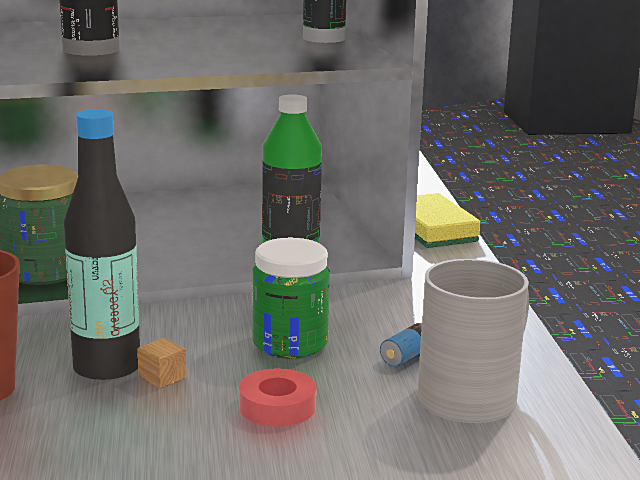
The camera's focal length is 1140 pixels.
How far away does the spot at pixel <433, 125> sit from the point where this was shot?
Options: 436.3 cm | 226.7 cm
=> 436.3 cm
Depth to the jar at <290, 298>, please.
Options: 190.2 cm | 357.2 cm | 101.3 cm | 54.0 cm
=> 101.3 cm
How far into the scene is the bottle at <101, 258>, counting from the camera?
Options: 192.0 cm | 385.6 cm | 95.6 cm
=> 95.6 cm
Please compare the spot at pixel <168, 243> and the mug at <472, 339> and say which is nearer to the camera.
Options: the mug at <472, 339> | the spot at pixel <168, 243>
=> the mug at <472, 339>
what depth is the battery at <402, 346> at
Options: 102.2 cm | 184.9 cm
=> 102.2 cm
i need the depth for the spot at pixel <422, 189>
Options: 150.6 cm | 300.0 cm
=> 150.6 cm
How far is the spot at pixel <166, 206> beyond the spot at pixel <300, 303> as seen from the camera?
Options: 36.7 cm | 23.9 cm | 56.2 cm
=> 36.7 cm
